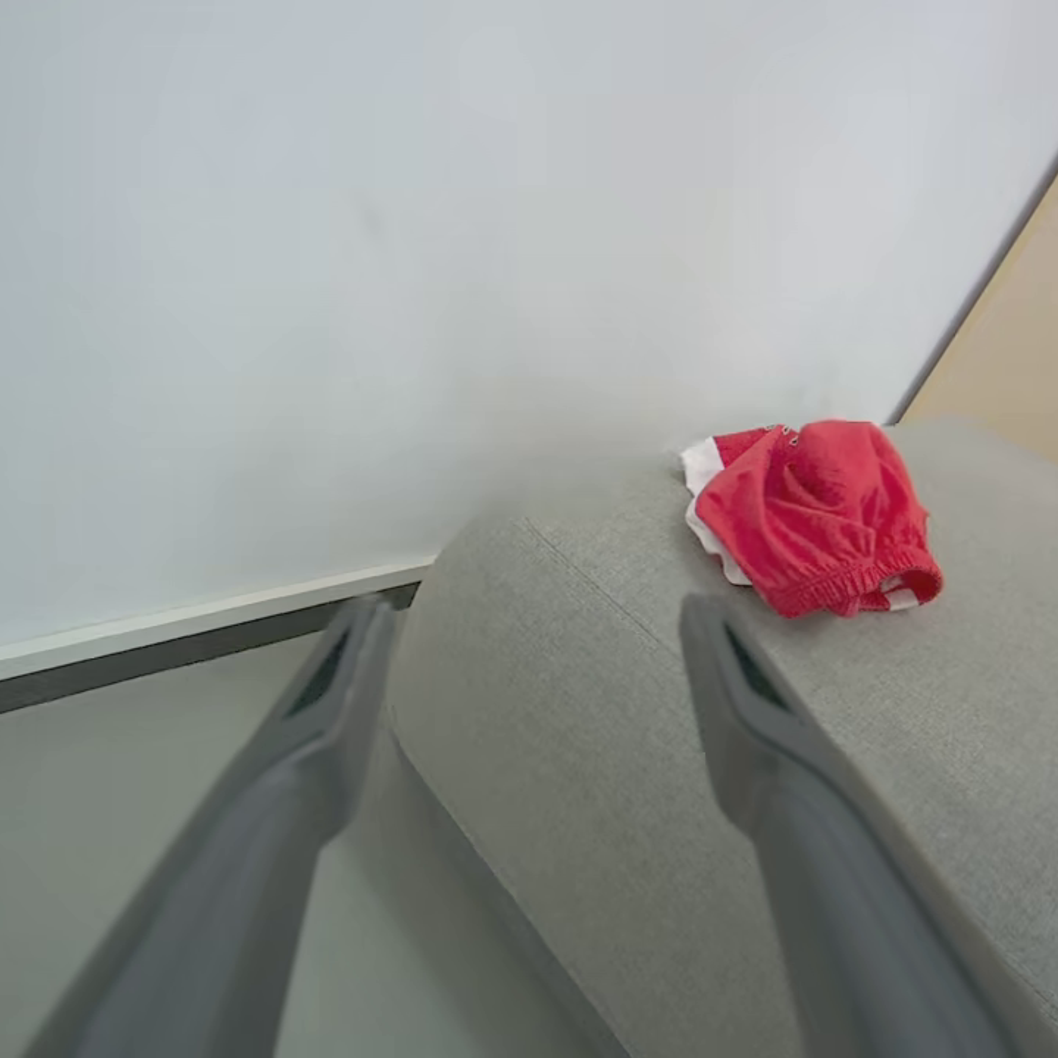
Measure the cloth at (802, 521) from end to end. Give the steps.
Actual size ≈ 13.3 cm
Endpoints: (697, 536), (920, 506)
Size in pixels = √((920 - 697)² + (536 - 506)²) = 225 px
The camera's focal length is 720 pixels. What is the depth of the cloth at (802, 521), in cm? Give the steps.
Depth = focal length · actual size / size in pixels = 720 · 13.3 / 225 = 42.6 cm
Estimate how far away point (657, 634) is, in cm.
41.9
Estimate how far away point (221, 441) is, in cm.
57.9
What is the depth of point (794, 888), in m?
0.071
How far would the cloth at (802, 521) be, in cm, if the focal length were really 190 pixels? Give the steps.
Depth = focal length · actual size / size in pixels = 190 · 13.3 / 225 = 11.2 cm
